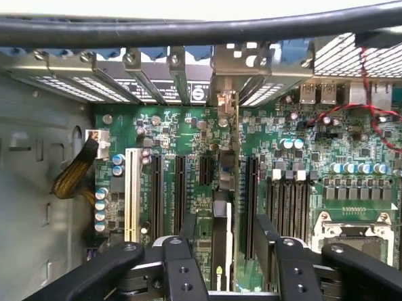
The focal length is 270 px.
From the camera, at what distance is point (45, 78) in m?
0.14

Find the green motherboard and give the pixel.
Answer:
(307,156)

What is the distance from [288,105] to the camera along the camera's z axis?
23.4 centimetres

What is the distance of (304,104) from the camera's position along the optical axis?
0.23m

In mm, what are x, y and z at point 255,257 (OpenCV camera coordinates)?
(48, 95, 235)

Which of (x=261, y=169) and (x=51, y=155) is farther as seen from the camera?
(x=261, y=169)

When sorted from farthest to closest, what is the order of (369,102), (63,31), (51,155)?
(369,102) → (51,155) → (63,31)

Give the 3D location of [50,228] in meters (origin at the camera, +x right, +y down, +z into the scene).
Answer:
(-0.102, 0.053, 0.180)

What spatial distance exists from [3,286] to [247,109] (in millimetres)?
202

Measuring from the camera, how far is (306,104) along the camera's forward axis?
0.23m

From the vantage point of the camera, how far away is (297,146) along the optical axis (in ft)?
0.75

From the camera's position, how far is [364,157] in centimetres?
23.6

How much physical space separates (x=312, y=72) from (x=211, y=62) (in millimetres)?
48

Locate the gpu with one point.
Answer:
(219, 246)

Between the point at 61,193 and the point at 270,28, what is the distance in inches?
6.07

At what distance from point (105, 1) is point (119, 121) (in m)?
0.16

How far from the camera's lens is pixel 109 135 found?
0.763 ft

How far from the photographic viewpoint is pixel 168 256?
0.10 metres

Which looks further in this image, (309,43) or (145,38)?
(309,43)
